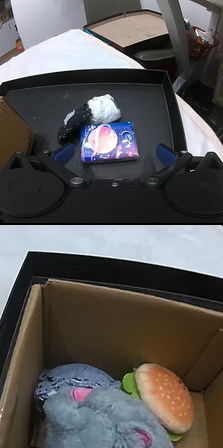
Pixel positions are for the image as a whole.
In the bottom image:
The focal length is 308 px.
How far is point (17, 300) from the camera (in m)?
0.278
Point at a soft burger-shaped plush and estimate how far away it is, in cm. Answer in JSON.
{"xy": [164, 396], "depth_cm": 20.0}
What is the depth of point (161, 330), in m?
0.189
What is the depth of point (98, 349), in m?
0.211
